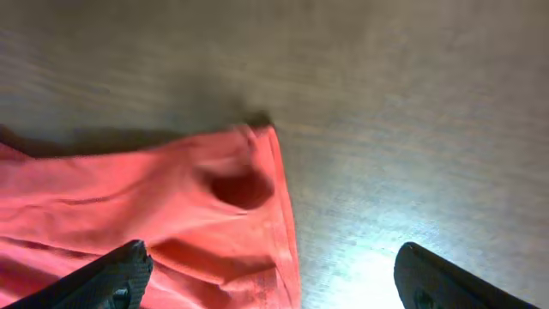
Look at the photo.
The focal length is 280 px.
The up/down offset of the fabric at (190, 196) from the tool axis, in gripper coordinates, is 1.0 in down.
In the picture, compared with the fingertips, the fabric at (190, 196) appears higher.
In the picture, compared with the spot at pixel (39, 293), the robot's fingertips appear higher.
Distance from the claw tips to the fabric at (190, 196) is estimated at 3.8 in.
